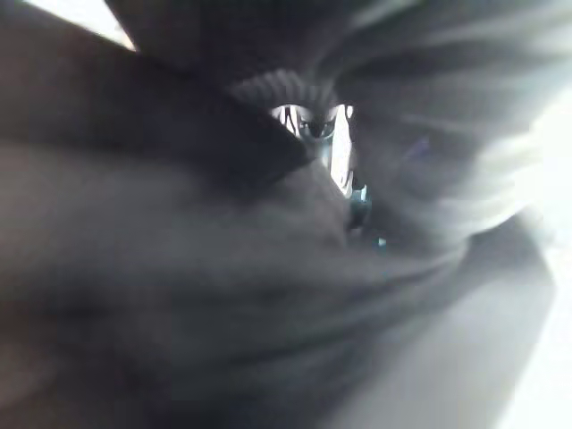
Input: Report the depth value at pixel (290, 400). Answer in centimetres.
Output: 7.7 centimetres from the camera.
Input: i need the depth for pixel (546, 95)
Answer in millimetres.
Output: Its depth is about 67 millimetres.
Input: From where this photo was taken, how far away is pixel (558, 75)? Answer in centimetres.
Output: 8.2 centimetres, roughly.
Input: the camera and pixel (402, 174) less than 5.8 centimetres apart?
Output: no
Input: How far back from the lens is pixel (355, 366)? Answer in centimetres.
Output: The depth is 8.5 centimetres.
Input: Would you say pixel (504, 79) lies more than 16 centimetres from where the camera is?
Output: no
